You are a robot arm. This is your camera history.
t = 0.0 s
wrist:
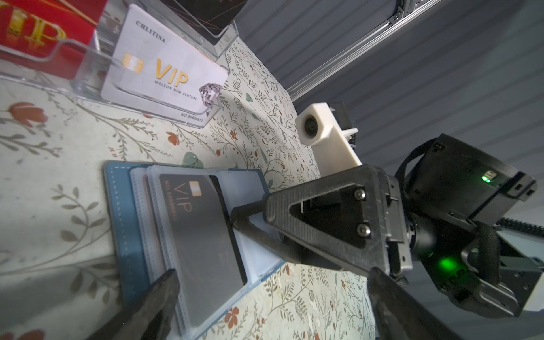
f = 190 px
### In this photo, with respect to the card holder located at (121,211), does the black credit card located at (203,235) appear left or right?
right

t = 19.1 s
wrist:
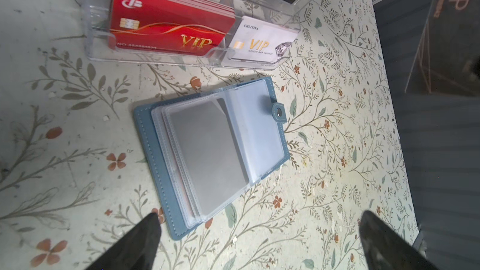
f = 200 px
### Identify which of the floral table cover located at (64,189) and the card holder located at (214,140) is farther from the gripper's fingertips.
the floral table cover

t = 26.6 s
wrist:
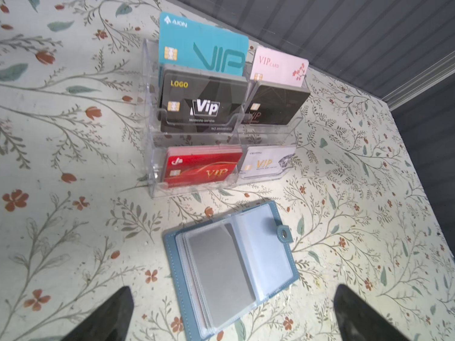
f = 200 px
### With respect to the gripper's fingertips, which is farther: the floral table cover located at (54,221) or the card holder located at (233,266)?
the floral table cover

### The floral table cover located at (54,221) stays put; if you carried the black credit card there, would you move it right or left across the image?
left

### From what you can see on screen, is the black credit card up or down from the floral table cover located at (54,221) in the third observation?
up

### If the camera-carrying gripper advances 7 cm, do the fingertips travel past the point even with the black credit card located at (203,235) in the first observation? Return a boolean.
true

